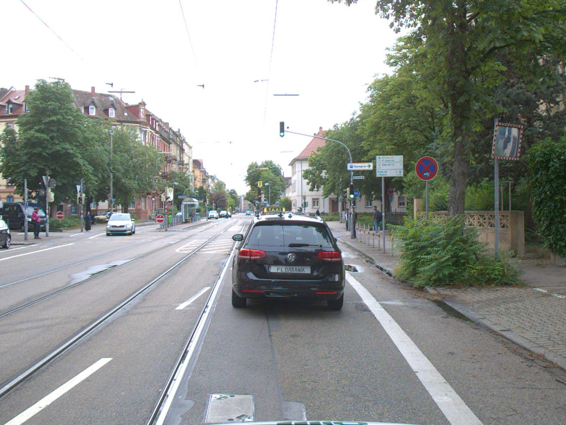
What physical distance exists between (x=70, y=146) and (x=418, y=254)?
151 ft

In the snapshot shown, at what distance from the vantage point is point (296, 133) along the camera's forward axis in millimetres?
33313

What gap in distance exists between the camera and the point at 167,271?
1491 cm

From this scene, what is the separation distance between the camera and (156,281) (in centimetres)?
1271

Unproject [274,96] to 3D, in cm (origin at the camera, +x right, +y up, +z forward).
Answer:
(-55, 709, 3662)

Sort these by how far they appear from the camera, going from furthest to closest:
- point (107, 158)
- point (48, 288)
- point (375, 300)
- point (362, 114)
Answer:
point (107, 158) → point (362, 114) → point (48, 288) → point (375, 300)

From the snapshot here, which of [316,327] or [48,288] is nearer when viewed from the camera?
[316,327]

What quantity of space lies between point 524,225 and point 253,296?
12490 millimetres

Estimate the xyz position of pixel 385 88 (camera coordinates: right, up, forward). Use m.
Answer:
(7.41, 8.49, 40.98)

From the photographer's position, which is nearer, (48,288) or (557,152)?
(48,288)

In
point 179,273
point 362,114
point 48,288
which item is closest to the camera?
point 48,288

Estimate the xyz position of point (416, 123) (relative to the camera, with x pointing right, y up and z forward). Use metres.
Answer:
(8.95, 5.67, 38.23)

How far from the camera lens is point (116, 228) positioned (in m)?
38.6

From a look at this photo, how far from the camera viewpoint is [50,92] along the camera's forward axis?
53.2 meters

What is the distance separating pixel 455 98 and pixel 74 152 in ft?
151

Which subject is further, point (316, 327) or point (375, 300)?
point (375, 300)

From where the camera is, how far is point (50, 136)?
2034 inches

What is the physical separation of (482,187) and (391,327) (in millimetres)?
14453

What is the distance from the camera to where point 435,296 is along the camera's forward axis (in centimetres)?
1124

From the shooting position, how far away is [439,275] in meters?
12.1

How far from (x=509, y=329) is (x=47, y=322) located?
20.9 ft

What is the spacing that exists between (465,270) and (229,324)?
21.1 feet

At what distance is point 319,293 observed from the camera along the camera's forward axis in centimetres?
781
